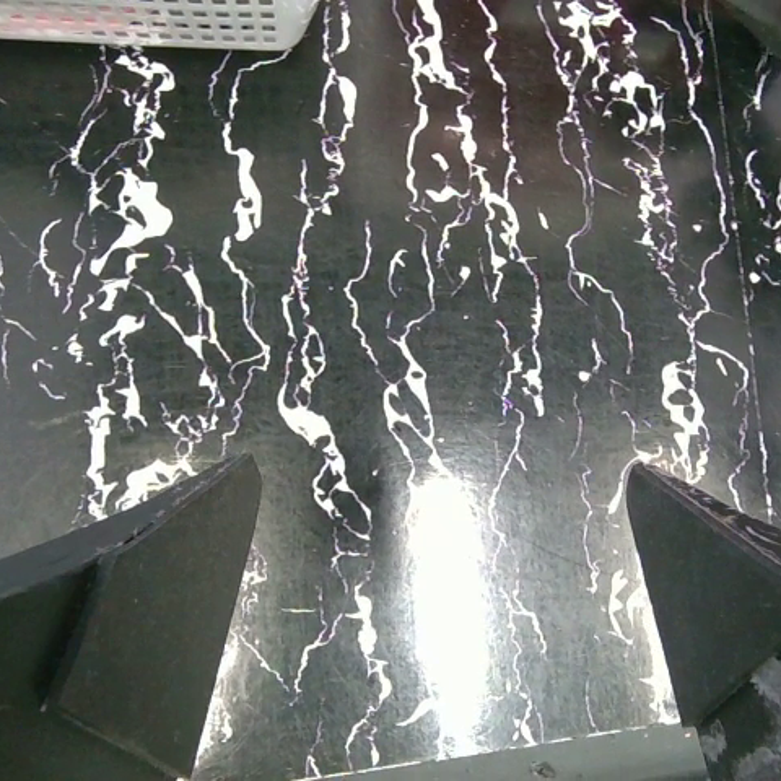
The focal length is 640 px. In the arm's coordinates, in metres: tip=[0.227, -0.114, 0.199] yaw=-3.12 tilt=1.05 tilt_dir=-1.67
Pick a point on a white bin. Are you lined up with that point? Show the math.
White bin: at (269, 25)
Spot straight below the gripper: (372, 494)
Gap right in the picture ≈ -0.064 m
Gap up in the picture ≈ 0.231 m
Picture right, in the arm's axes = (cos(yaw), sin(yaw)) = (cos(-3.12), sin(-3.12)) = (-1.000, -0.022)
Picture up, in the arm's axes = (-sin(yaw), cos(yaw)) = (0.022, -1.000)
Move = gap right · picture right + gap up · picture up = -0.064 · (-1.000, -0.022) + 0.231 · (0.022, -1.000) = (0.069, -0.230) m
Target = tip + move = (0.227, -0.114) + (0.069, -0.230) = (0.296, -0.344) m
Distance to move = √(0.069² + (-0.230)²) = 0.240 m
Lined up (within 0.02 m)? 0.240 ≥ 0.02, so no
